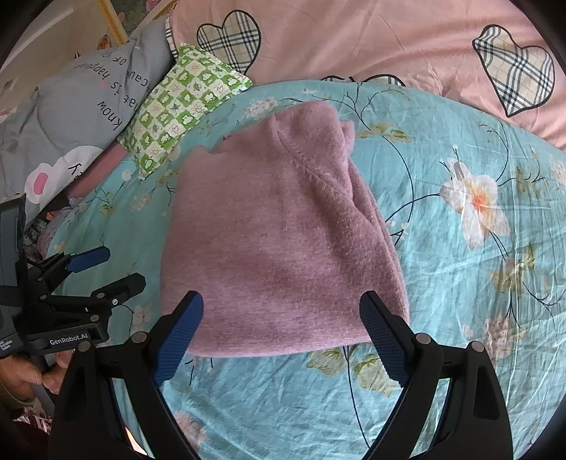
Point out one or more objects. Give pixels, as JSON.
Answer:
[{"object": "bedspread", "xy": [478, 248]}]

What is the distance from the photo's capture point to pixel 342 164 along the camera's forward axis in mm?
186

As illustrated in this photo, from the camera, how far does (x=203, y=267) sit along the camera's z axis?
0.598 feet

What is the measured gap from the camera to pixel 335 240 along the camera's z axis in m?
0.164

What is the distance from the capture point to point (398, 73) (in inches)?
10.21

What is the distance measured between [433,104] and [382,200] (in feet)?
0.689

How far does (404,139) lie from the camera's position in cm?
23.1

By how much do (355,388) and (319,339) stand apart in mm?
63

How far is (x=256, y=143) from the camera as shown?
0.828 feet

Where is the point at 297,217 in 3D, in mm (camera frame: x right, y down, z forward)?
(14, -14, 182)

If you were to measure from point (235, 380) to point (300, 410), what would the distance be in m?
0.065

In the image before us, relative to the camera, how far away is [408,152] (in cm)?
22.3

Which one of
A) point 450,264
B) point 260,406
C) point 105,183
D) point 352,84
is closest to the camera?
point 260,406

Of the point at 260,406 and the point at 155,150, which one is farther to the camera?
the point at 155,150

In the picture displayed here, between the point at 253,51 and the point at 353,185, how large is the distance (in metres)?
0.403

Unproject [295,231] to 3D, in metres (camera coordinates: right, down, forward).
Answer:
(0.011, -0.002, 0.178)

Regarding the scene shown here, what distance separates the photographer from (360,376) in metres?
0.144

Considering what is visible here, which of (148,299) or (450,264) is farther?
(148,299)
